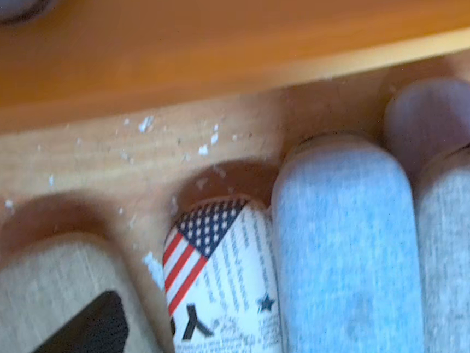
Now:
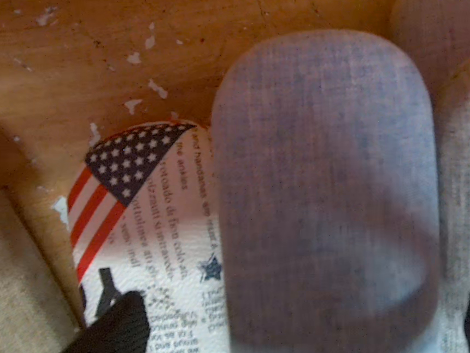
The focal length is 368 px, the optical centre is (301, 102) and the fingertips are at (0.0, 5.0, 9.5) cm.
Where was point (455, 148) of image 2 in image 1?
[426, 218]
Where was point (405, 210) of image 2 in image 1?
[397, 261]
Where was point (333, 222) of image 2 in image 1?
[352, 269]
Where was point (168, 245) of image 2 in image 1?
[236, 287]
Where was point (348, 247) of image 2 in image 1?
[361, 285]
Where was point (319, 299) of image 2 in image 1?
[343, 320]
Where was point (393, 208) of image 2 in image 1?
[389, 260]
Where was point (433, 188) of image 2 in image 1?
[414, 245]
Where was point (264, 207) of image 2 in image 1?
[309, 261]
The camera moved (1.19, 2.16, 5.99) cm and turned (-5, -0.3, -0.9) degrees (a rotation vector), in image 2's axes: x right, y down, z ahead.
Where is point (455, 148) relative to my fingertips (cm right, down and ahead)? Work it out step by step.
Match in image 1: (426, 218)
Lens distortion: small, but non-square pixels can throw off triangulation
Depth by eye ≈ 10.0 cm
Right of the camera = (x - centre x) · depth / focal length = (455 - 301) · 10.0 / 368 = 4.2 cm
Down from the camera = (y - centre y) · depth / focal length = (148 - 102) · 10.0 / 368 = 1.2 cm
From the fingertips = (right, down, depth) - fingertips = (4.2, 1.2, 10.0) - (0.0, 5.0, 9.5) = (4.2, -3.8, 0.5) cm
Between the fingers? no
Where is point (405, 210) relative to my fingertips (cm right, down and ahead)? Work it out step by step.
Match in image 1: (397, 261)
Lens distortion: small, but non-square pixels can throw off triangulation
Depth by eye ≈ 9.5 cm
Right of the camera ≈ 2.7 cm
Down from the camera ≈ 2.6 cm
From the fingertips = (right, down, depth) - fingertips = (2.7, 2.6, 9.5) - (0.0, 5.0, 9.5) = (2.7, -2.4, 0.0) cm
Between the fingers? no
